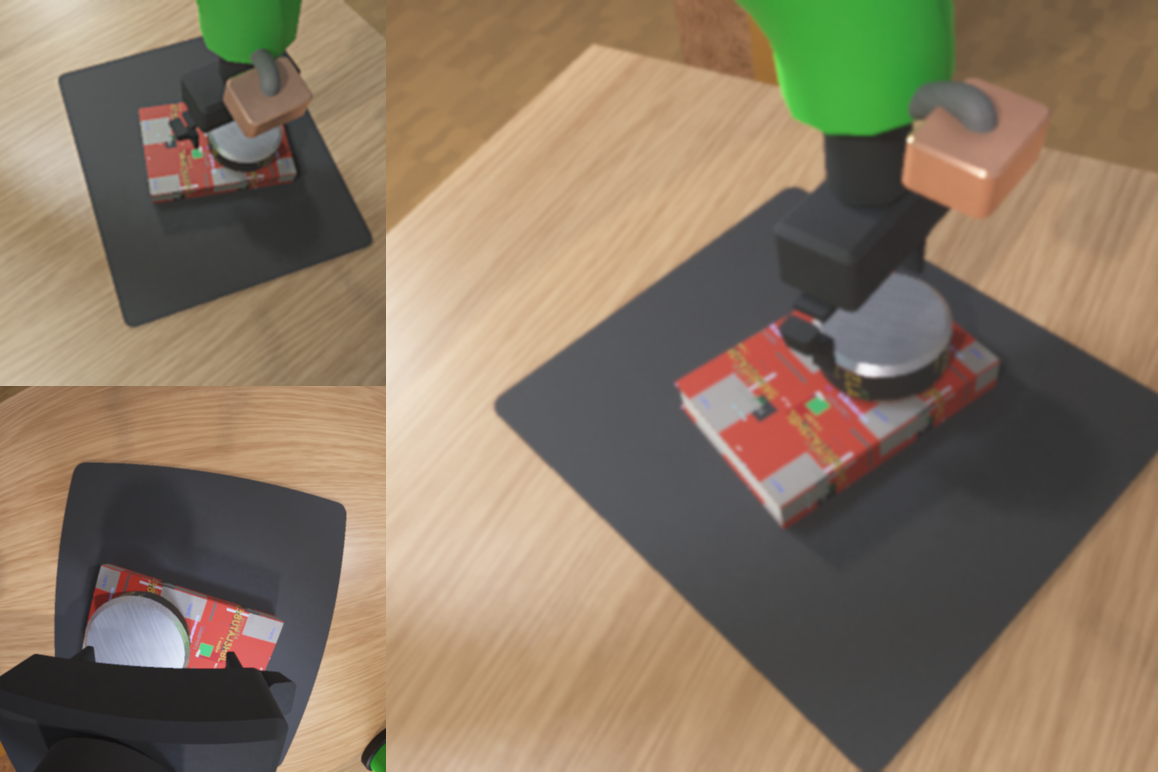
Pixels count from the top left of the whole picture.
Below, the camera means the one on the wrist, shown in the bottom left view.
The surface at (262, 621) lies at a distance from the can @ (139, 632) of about 107 millimetres.
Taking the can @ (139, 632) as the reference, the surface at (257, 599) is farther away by 59 millimetres.
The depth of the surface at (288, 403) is 215 millimetres.
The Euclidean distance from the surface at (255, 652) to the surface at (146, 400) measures 286 millimetres.
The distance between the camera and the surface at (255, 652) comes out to 209 millimetres.
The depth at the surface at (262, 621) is 207 millimetres.
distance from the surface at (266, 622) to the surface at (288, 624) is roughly 42 millimetres
